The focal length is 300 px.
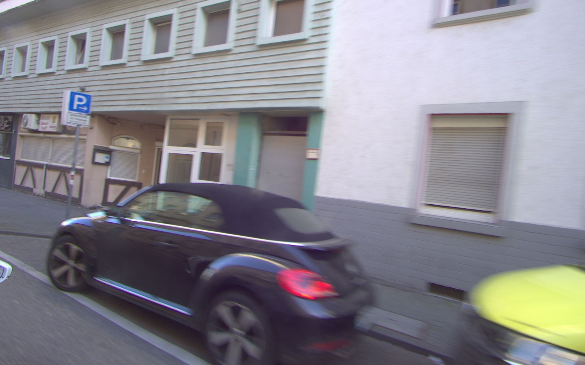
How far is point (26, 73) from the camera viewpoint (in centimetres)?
1100

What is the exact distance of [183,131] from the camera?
74.6ft

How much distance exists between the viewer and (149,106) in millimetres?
7933

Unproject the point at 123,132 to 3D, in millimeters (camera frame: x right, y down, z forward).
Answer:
(-5650, -1869, 9993)

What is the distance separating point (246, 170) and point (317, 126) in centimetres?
186

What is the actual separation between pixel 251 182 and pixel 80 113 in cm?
388

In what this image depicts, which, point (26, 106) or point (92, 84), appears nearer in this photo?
point (92, 84)

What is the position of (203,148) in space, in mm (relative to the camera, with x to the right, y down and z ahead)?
(-2315, -1047, 7685)

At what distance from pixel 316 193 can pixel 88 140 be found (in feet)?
26.4

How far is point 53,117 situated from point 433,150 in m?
12.1

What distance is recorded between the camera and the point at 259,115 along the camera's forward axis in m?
6.75

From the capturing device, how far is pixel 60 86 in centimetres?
1003

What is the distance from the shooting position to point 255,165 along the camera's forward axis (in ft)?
22.4

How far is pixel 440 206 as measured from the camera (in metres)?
5.00

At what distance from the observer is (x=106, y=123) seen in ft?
31.9

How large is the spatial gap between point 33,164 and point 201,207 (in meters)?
12.1

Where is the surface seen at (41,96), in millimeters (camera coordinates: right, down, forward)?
(-8759, -3159, 10447)

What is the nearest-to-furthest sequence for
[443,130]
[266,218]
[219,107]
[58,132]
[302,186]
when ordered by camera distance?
[266,218] → [443,130] → [302,186] → [219,107] → [58,132]

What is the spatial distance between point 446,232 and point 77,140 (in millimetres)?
11135

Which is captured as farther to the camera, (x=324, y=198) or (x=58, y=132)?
(x=58, y=132)

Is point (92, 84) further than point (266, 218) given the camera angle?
Yes

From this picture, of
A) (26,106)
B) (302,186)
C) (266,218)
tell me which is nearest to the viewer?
(266,218)

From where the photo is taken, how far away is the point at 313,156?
595cm
